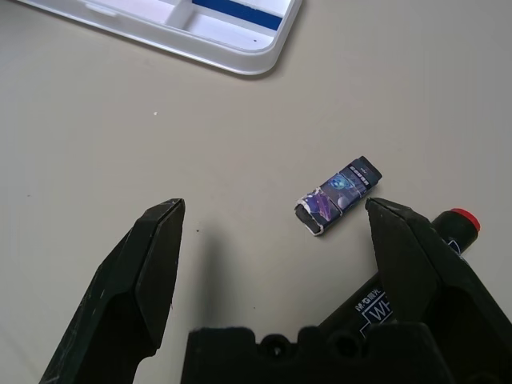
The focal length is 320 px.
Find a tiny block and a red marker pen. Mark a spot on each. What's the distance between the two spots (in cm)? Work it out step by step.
Tiny block: pixel (337, 194), depth: about 14.7 cm
Red marker pen: pixel (453, 227), depth: about 14.4 cm
Gap in the image plane: about 5.5 cm
Depth gap = 14.7 - 14.4 = 0.3 cm
Straight-line distance = sqrt(gap in the image plane^2 + depth gap^2) = sqrt(5.5^2 + 0.3^2) = 5.5 cm
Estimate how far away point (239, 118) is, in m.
0.173
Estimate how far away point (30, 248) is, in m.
0.141
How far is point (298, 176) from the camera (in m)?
0.163
